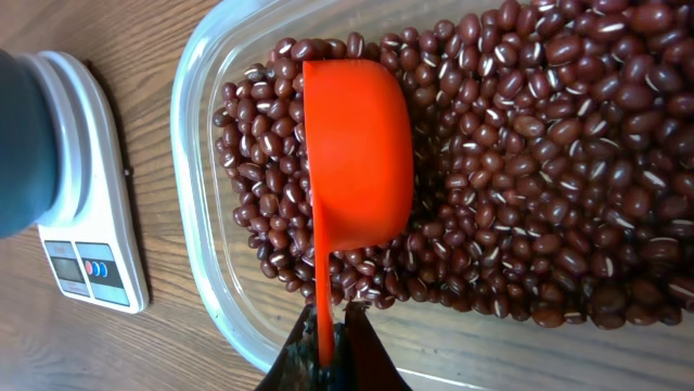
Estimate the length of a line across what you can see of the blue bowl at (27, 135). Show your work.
True size ≈ 11.0 cm
Edges: (29, 74), (29, 225)
Size in the image = 225 - 74 = 151 px
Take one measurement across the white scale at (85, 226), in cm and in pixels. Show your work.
True size ≈ 21.5 cm
Edges: (51, 52), (102, 305)
Size in the image = √((102 - 51)² + (305 - 52)²) = 258 px
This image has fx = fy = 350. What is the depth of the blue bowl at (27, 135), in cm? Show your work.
Depth = focal length · true size / size in the image = 350 · 11.0 / 151 = 25.5 cm
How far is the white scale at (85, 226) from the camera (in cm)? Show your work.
Depth = focal length · true size / size in the image = 350 · 21.5 / 258 = 29.2 cm
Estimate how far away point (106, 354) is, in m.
0.36
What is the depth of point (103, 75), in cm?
28.5
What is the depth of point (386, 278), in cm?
12.7
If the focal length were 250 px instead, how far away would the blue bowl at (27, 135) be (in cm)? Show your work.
Depth = focal length · true size / size in the image = 250 · 11.0 / 151 = 18.2 cm
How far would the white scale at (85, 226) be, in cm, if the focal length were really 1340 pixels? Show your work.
Depth = focal length · true size / size in the image = 1340 · 21.5 / 258 = 111.7 cm
